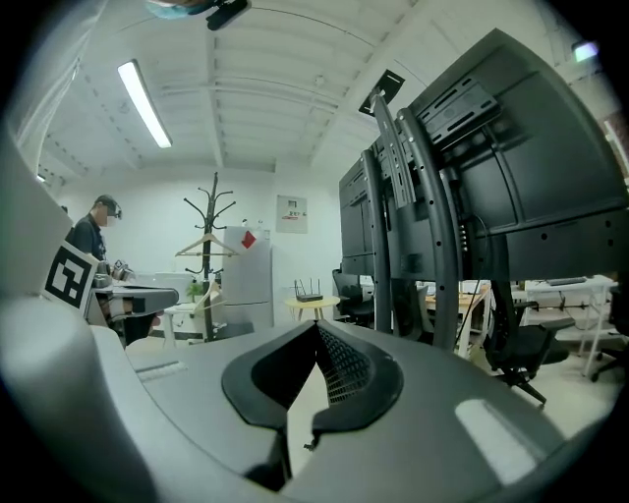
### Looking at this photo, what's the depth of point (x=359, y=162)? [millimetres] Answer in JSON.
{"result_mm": 788}

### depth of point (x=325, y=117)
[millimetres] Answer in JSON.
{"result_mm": 1536}

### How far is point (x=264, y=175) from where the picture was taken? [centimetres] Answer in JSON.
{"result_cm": 225.4}

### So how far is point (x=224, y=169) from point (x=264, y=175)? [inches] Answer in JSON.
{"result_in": 27.4}

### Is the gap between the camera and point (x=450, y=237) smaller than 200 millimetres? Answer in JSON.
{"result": false}

